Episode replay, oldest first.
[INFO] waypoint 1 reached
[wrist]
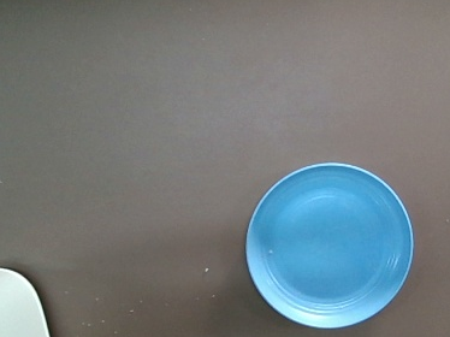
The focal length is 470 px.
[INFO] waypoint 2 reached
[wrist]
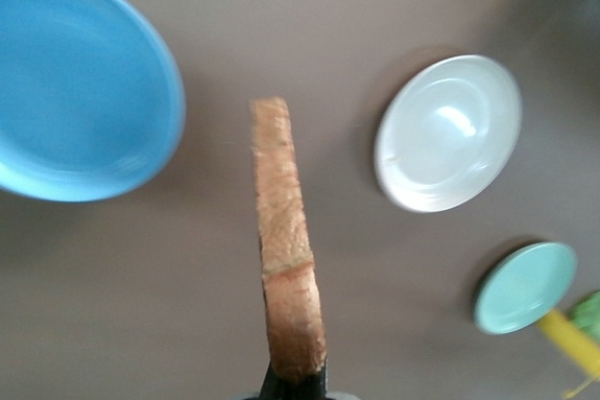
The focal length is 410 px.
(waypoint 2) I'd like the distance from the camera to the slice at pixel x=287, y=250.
About 131 millimetres.
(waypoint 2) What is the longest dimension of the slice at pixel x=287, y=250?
It's about 111 millimetres long.
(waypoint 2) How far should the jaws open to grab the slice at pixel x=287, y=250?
That'd be about 16 millimetres.
